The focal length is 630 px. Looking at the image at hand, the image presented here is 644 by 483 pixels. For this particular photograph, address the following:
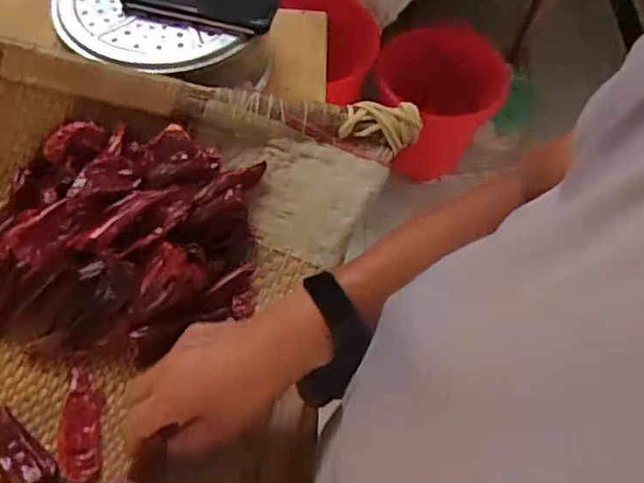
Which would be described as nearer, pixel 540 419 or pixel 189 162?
pixel 540 419

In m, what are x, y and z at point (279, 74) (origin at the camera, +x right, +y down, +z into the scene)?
(-0.053, -0.201, 0.761)

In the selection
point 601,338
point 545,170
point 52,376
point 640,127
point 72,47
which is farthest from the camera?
point 72,47

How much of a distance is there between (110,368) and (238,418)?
0.154 m

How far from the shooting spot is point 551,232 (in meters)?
0.257

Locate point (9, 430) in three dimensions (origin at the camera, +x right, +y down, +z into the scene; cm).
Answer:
(-24.3, 14.7, 47.1)

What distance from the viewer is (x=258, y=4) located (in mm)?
750

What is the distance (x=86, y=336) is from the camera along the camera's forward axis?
524 mm

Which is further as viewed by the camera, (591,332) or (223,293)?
(223,293)

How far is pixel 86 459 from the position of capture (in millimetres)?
471

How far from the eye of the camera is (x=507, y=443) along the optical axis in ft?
0.735

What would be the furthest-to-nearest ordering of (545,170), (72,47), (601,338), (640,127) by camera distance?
(72,47), (545,170), (640,127), (601,338)

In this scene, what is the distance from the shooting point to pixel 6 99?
0.604m

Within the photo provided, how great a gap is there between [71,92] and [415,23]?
122.4 centimetres

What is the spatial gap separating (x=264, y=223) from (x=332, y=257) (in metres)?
0.074

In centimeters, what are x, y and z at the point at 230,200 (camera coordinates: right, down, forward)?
(-8.2, -3.6, 55.6)

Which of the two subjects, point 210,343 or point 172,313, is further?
point 172,313

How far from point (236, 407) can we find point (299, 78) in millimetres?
471

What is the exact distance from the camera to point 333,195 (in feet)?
1.959

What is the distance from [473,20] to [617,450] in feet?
5.693

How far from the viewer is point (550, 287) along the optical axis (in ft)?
0.764

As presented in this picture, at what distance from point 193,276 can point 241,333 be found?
0.114 m

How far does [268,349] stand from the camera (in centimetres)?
42.6
